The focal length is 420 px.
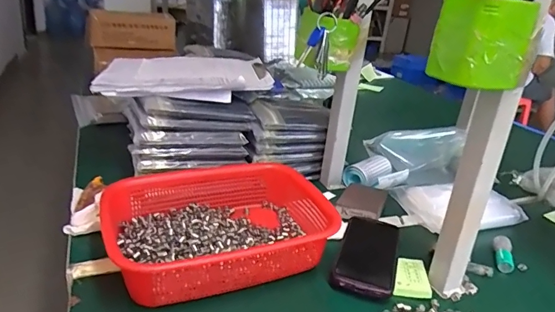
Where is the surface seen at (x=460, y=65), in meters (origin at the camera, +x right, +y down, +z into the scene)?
(0.176, -0.088, 0.399)

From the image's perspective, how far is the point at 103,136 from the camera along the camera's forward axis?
1.062 metres

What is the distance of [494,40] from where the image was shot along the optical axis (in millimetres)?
383

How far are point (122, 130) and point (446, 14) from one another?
0.866 metres

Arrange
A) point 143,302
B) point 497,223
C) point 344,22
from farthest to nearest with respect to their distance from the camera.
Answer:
point 497,223 → point 344,22 → point 143,302

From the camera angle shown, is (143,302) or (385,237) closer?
(143,302)

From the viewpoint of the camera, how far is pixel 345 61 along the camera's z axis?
0.678 meters

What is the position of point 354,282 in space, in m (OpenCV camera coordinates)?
(0.095, 0.156, 0.524)

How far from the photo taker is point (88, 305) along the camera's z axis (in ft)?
1.572

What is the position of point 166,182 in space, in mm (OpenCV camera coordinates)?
(-163, 38, 619)

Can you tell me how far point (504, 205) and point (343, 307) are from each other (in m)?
0.387

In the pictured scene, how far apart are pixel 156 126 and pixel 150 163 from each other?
0.204 ft

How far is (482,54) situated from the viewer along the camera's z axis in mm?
385

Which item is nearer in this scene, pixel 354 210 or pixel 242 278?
pixel 242 278

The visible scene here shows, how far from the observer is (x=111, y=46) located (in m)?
1.465

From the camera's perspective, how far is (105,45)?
1.458 meters

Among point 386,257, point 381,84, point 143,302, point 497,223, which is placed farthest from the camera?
point 381,84

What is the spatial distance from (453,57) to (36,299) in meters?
1.979

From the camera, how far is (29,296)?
1.814 m

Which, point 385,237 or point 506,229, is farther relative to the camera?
point 506,229

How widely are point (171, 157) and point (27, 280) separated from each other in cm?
154.5

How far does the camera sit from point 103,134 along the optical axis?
1062 mm

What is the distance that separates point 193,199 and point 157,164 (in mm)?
104
